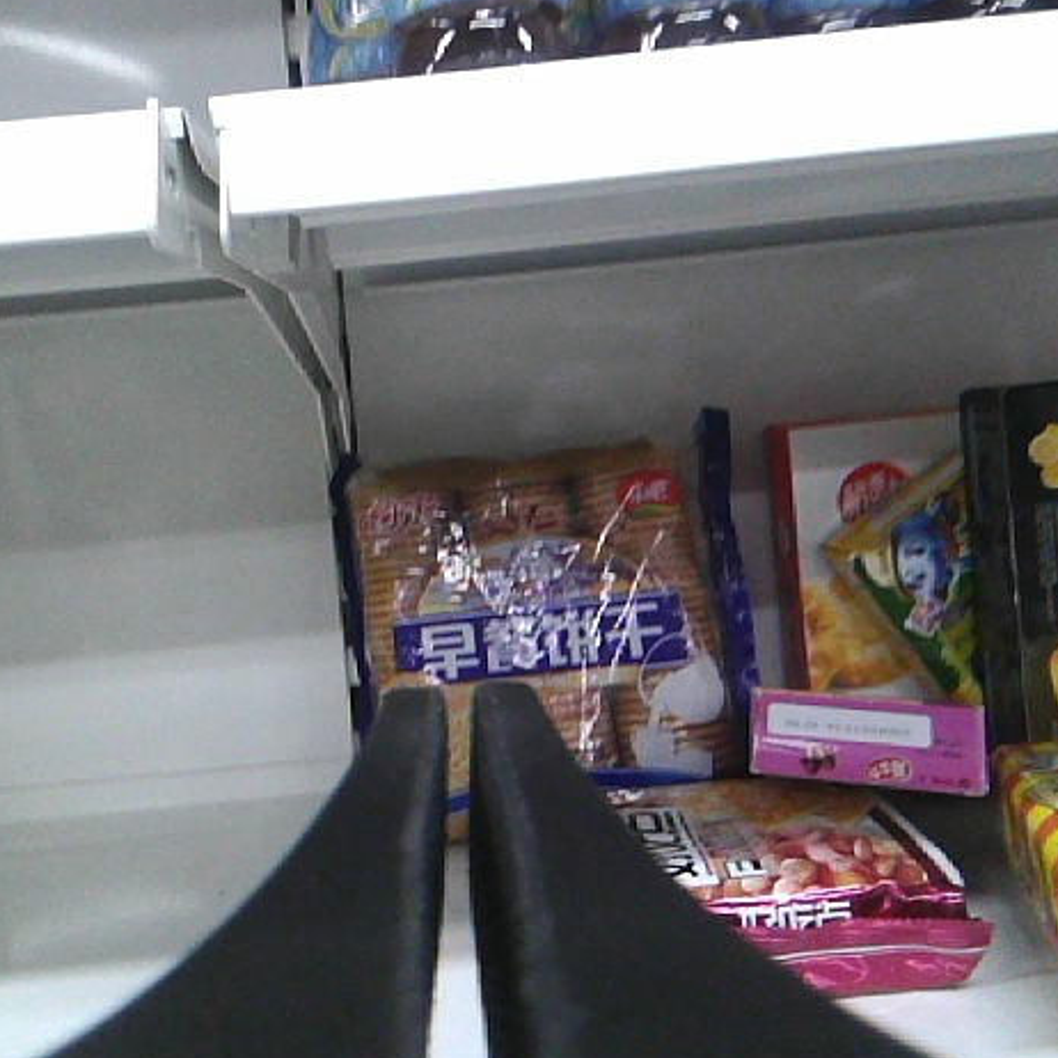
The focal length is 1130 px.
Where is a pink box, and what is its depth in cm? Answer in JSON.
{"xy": [830, 738], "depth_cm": 44.4}
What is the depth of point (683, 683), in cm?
53.2
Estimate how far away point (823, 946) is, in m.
0.375
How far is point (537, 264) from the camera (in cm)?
59.7
